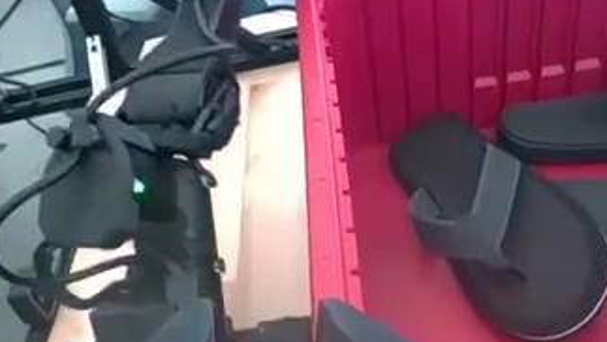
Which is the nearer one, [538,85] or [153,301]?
[153,301]

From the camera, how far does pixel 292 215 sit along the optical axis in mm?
645

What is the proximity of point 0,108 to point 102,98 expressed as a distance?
2.157ft

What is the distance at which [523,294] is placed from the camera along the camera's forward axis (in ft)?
1.59

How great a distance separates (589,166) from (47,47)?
3.34 m

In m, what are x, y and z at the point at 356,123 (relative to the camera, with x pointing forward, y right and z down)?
(0.675, 0.053, -0.050)

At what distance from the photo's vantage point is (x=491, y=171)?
0.54m

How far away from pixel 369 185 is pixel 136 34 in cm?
51.7

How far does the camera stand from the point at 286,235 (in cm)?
62.1

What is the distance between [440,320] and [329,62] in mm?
228

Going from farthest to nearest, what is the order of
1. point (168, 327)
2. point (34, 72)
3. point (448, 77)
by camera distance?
point (34, 72), point (448, 77), point (168, 327)

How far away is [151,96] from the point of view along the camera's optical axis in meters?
0.41

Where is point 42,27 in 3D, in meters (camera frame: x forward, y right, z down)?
(3.667, -1.625, -0.897)

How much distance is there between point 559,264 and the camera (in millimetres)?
495

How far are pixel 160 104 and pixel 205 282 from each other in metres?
0.12

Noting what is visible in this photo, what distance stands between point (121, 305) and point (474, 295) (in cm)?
29.4

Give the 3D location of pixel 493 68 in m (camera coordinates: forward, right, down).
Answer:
(0.653, 0.186, -0.101)

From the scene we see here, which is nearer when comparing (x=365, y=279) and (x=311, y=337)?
(x=311, y=337)

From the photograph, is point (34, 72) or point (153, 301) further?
point (34, 72)

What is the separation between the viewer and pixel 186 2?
46.9 cm

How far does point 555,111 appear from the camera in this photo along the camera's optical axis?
651 millimetres

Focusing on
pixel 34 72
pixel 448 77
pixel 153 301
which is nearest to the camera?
pixel 153 301

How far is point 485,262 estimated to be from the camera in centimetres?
49.8
